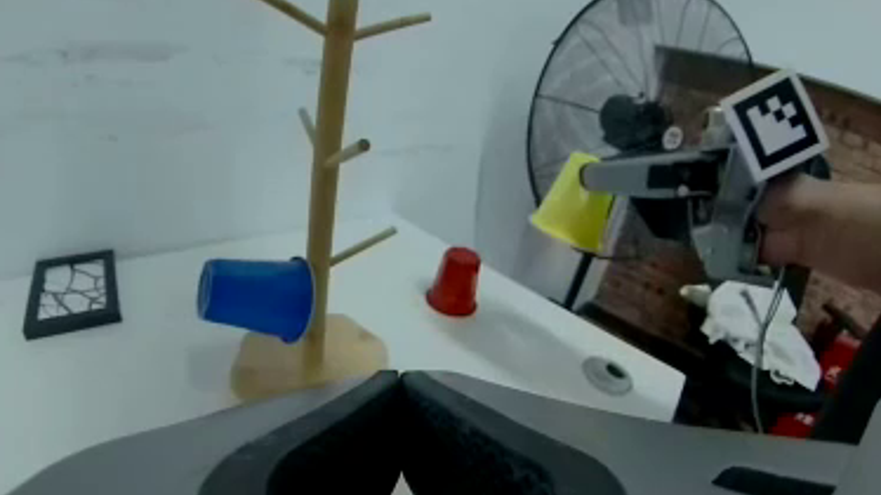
The blue cup at (255, 295) — real length?
Approximately 8.4 cm.
